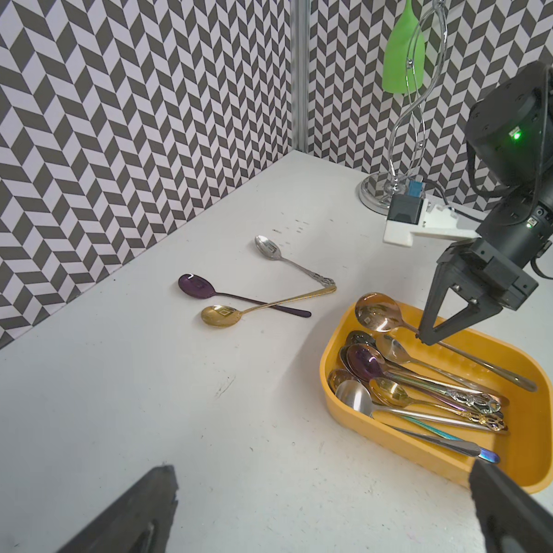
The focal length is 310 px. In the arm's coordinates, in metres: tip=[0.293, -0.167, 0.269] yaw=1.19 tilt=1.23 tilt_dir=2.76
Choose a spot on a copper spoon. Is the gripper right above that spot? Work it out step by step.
Copper spoon: at (376, 310)
Spot straight below the gripper: below the image
Error right in the image ≈ 0.103 m
Error up in the image ≈ 0.236 m
Image right, in the arm's axes = (cos(yaw), sin(yaw)) = (cos(1.19), sin(1.19)) = (0.372, 0.928)
Image up, in the arm's axes = (-sin(yaw), cos(yaw)) = (-0.928, 0.372)
Move = error right × image right + error up × image up = 0.103 × (0.372, 0.928) + 0.236 × (-0.928, 0.372) = (-0.181, 0.183) m
Target = tip + move = (0.293, -0.167) + (-0.181, 0.183) = (0.112, 0.016) m
Distance to move = √((-0.181)² + 0.183²) = 0.257 m
Lined up (within 0.02 m)? 0.257 ≥ 0.02, so no
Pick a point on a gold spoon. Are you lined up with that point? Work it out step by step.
Gold spoon: at (218, 316)
Spot straight below the gripper: below the image
Error right in the image ≈ -0.116 m
Error up in the image ≈ 0.254 m
Image right, in the arm's axes = (cos(yaw), sin(yaw)) = (cos(1.19), sin(1.19)) = (0.372, 0.928)
Image up, in the arm's axes = (-sin(yaw), cos(yaw)) = (-0.928, 0.372)
Move = error right × image right + error up × image up = -0.116 × (0.372, 0.928) + 0.254 × (-0.928, 0.372) = (-0.279, -0.013) m
Target = tip + move = (0.293, -0.167) + (-0.279, -0.013) = (0.014, -0.180) m
Distance to move = √((-0.279)² + (-0.013)²) = 0.279 m
Lined up (within 0.02 m)? 0.279 ≥ 0.02, so no
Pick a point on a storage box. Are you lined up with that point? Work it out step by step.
Storage box: at (548, 431)
Spot straight below the gripper: below the image
Error right in the image ≈ 0.248 m
Error up in the image ≈ 0.089 m
Image right, in the arm's axes = (cos(yaw), sin(yaw)) = (cos(1.19), sin(1.19)) = (0.372, 0.928)
Image up, in the arm's axes = (-sin(yaw), cos(yaw)) = (-0.928, 0.372)
Move = error right × image right + error up × image up = 0.248 × (0.372, 0.928) + 0.089 × (-0.928, 0.372) = (0.010, 0.263) m
Target = tip + move = (0.293, -0.167) + (0.010, 0.263) = (0.303, 0.096) m
Distance to move = √(0.010² + 0.263²) = 0.263 m
Lined up (within 0.02 m)? 0.263 ≥ 0.02, so no
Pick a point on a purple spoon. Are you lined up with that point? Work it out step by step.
Purple spoon: at (194, 286)
Spot straight below the gripper: below the image
Error right in the image ≈ -0.163 m
Error up in the image ≈ 0.311 m
Image right, in the arm's axes = (cos(yaw), sin(yaw)) = (cos(1.19), sin(1.19)) = (0.372, 0.928)
Image up, in the arm's axes = (-sin(yaw), cos(yaw)) = (-0.928, 0.372)
Move = error right × image right + error up × image up = -0.163 × (0.372, 0.928) + 0.311 × (-0.928, 0.372) = (-0.349, -0.036) m
Target = tip + move = (0.293, -0.167) + (-0.349, -0.036) = (-0.056, -0.203) m
Distance to move = √((-0.349)² + (-0.036)²) = 0.351 m
Lined up (within 0.02 m)? 0.351 ≥ 0.02, so no
